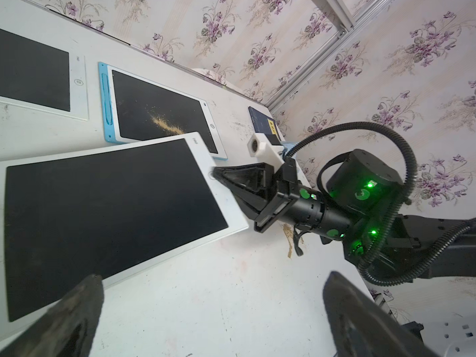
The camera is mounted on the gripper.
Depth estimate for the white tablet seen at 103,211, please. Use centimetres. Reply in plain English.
Maybe 25.3 centimeters.
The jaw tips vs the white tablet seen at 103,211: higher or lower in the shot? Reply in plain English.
In the shot, the jaw tips appear lower than the white tablet seen at 103,211.
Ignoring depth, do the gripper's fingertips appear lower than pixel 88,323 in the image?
No.
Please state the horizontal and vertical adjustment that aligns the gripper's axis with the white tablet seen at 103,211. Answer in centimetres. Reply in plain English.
Shift 12.5 centimeters to the left and 7.8 centimeters down.
